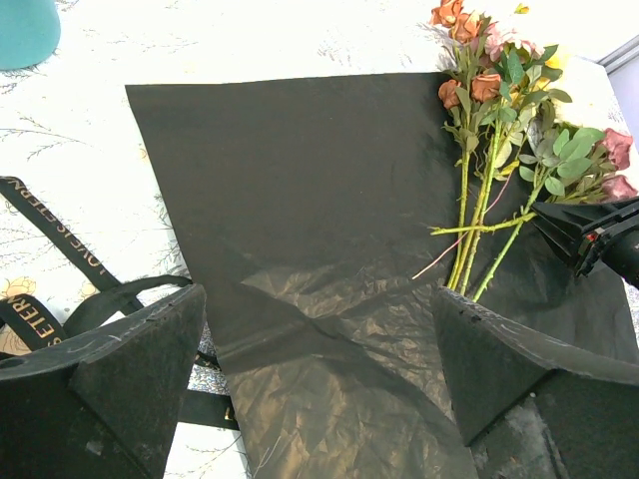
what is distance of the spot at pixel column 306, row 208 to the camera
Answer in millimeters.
409 millimeters

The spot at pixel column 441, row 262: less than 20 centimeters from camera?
no

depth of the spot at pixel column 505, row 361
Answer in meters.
0.090 meters

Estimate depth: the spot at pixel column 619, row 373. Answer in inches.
2.6 inches

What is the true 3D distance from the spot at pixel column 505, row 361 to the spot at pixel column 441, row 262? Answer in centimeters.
38.3 centimeters

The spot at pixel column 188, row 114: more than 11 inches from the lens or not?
yes

